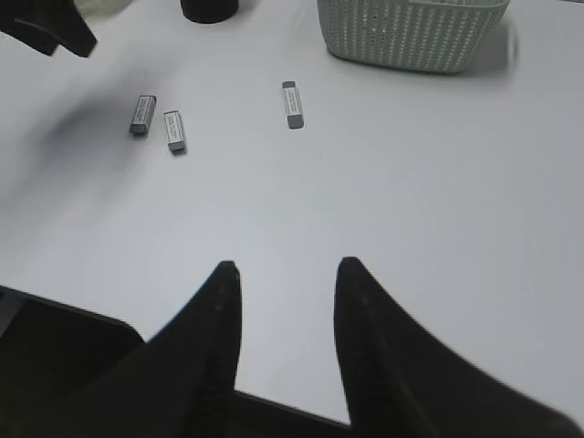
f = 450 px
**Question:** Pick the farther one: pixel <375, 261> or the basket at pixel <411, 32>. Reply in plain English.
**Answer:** The basket at pixel <411, 32> sits farther back.

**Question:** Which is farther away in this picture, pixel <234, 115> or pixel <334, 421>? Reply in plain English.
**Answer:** It's pixel <234, 115>.

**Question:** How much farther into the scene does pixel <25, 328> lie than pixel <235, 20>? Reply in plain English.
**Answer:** Around 38.3 cm, I think.

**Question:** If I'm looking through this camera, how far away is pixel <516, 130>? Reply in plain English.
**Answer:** That's 43.9 cm.

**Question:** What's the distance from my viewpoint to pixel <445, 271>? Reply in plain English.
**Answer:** Looks like 35.4 cm.

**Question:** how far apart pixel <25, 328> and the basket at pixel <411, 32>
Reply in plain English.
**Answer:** Roughly 94.3 cm in a straight line.

